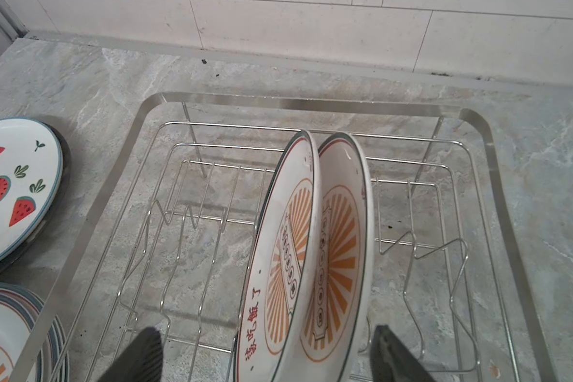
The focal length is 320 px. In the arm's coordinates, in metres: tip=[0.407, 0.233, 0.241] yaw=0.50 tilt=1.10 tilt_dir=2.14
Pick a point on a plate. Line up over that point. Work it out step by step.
Plate: at (334, 325)
Going straight down, the gripper lands at: (277, 373)
Gap right in the picture ≈ 0.032 m
Gap up in the picture ≈ 0.023 m
Picture right, in the arm's axes = (cos(yaw), sin(yaw)) = (cos(0.50), sin(0.50)) = (0.878, 0.479)
Picture up, in the arm's axes = (-sin(yaw), cos(yaw)) = (-0.479, 0.878)
Move = gap right × picture right + gap up × picture up = 0.032 × (0.878, 0.479) + 0.023 × (-0.479, 0.878) = (0.017, 0.036) m
New position = tip + move = (0.407, 0.233) + (0.017, 0.036) = (0.424, 0.269) m
Distance to move = √(0.017² + 0.036²) = 0.040 m
Lined up already (within 0.02 m)? 0.040 ≥ 0.02, so no
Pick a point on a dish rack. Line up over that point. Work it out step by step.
Dish rack: at (163, 243)
Going straight down, the gripper lands at: (277, 373)
Gap right in the picture ≈ -0.133 m
Gap up in the picture ≈ 0.130 m
Picture right, in the arm's axes = (cos(yaw), sin(yaw)) = (cos(0.50), sin(0.50)) = (0.878, 0.479)
Picture up, in the arm's axes = (-sin(yaw), cos(yaw)) = (-0.479, 0.878)
Move = gap right × picture right + gap up × picture up = -0.133 × (0.878, 0.479) + 0.130 × (-0.479, 0.878) = (-0.179, 0.050) m
New position = tip + move = (0.407, 0.233) + (-0.179, 0.050) = (0.228, 0.283) m
Distance to move = √((-0.179)² + 0.050²) = 0.186 m
Lined up already (within 0.02 m)? 0.186 ≥ 0.02, so no
